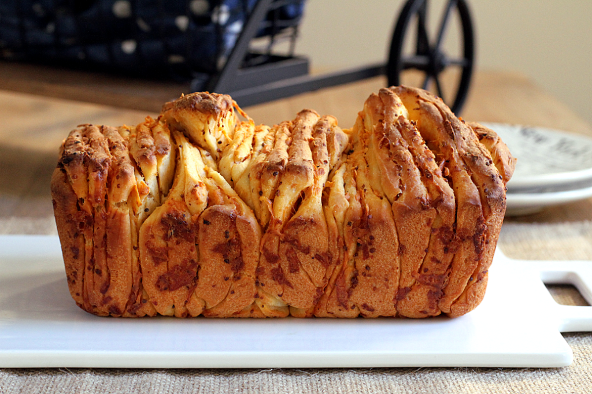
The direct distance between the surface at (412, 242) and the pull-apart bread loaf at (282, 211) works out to 70 millimeters.
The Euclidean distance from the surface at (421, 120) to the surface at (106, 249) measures 186 millimeters.
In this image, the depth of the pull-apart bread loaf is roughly 515 millimeters.
